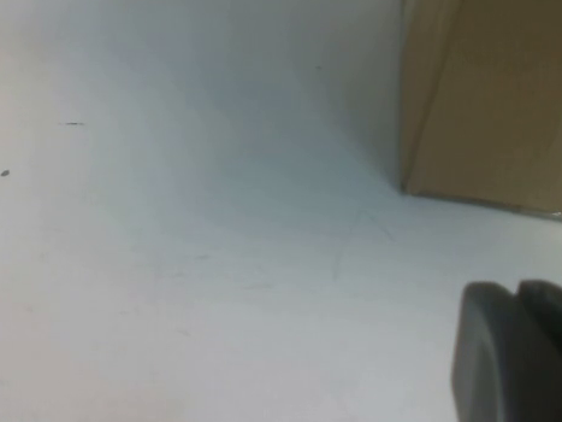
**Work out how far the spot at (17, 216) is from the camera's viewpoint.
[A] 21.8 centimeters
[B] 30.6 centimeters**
B

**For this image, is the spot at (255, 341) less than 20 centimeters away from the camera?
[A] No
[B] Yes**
A

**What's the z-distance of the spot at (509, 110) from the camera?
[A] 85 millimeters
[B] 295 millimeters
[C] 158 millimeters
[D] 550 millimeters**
B

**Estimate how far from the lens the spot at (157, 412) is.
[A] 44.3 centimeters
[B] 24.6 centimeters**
B

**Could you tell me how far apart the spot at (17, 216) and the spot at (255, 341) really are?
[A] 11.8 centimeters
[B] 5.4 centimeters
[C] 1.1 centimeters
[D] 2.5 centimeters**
A

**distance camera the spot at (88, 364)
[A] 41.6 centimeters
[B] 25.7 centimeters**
B

